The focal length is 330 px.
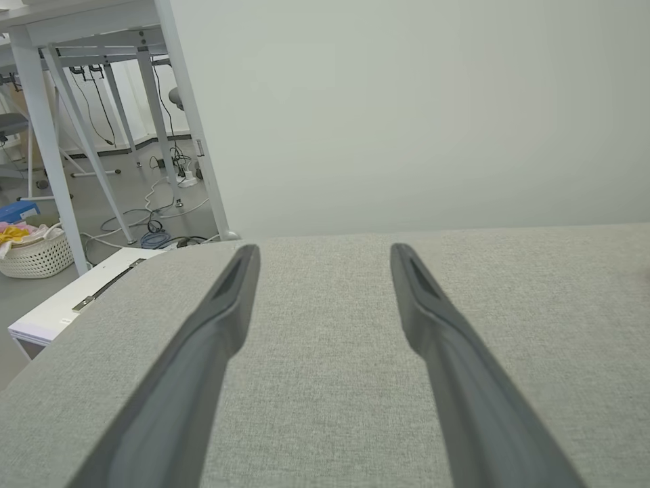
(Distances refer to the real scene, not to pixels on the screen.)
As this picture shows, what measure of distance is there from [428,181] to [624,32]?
0.36 m

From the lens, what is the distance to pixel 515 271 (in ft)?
1.11

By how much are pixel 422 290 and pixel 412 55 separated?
1.842 feet

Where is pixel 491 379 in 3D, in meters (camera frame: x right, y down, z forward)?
(0.031, 0.026, 0.064)

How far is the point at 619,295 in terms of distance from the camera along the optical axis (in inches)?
11.62

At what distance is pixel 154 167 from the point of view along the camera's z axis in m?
2.29

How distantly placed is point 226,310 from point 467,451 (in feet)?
0.18

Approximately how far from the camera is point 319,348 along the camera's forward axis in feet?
0.91

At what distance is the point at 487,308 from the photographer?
297mm

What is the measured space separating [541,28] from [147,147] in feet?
9.63

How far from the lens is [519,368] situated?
0.24 meters

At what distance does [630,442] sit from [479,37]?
1.788ft

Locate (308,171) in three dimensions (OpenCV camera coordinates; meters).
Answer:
(-0.034, -0.147, 0.660)

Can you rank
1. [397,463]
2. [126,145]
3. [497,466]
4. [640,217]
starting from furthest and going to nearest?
[126,145] > [640,217] > [397,463] > [497,466]

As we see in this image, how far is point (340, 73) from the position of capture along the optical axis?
558 millimetres

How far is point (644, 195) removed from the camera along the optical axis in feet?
2.00

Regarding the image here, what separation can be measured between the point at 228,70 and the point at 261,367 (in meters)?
0.53

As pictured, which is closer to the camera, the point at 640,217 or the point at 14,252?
the point at 640,217

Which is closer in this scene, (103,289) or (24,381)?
(24,381)

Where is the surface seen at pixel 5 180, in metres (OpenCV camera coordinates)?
(-2.391, -0.473, 2.272)

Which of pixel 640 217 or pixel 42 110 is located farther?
pixel 42 110

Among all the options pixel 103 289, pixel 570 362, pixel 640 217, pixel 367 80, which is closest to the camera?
pixel 570 362

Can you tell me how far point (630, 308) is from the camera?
0.919 ft
